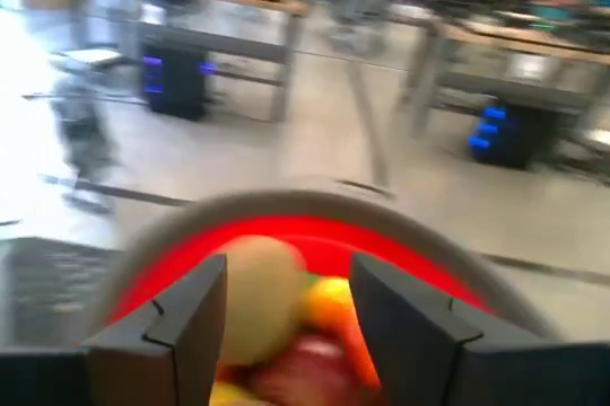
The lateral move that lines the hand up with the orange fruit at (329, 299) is 22mm right.
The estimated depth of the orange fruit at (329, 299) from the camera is 171mm.
